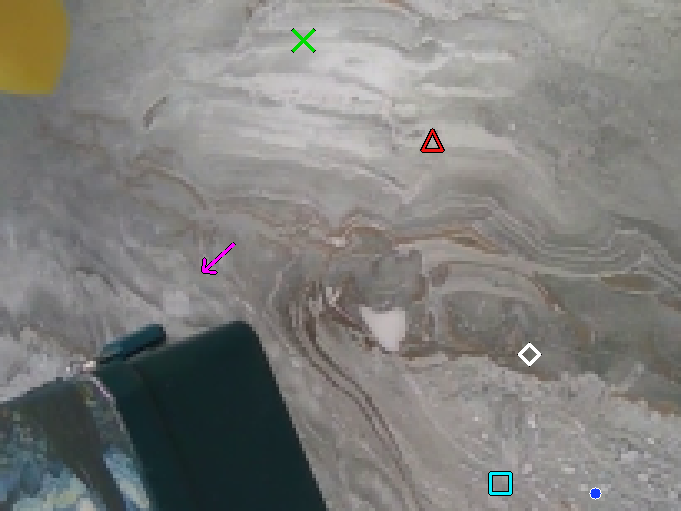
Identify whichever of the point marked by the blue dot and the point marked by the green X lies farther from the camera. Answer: The point marked by the green X is further.
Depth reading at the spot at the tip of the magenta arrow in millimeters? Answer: I'd estimate 307 mm.
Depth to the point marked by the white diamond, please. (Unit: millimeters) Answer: 204 mm or so.
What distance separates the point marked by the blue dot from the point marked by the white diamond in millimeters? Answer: Roughly 51 mm in a straight line.
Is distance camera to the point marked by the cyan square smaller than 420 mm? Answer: yep
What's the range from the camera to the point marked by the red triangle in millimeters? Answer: Its depth is about 209 mm.
